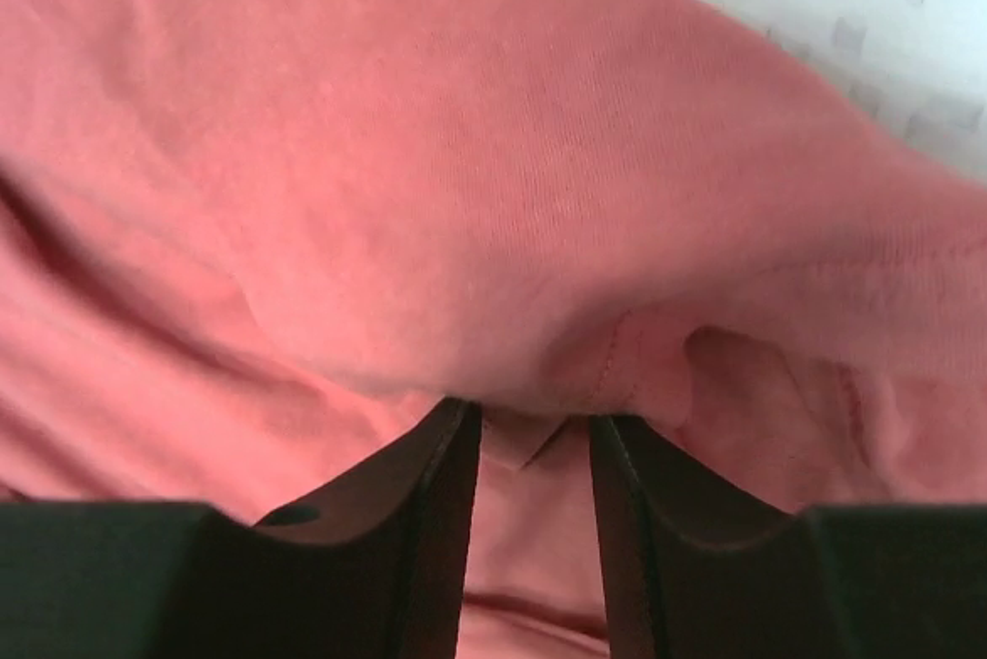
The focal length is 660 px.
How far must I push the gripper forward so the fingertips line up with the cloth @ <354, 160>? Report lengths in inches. 1.1 inches or so.
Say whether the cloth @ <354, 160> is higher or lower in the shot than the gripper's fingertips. In the shot, the cloth @ <354, 160> appears higher than the gripper's fingertips.
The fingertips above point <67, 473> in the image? Yes.
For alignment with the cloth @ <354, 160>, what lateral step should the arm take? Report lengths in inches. From here, 1.4 inches left.
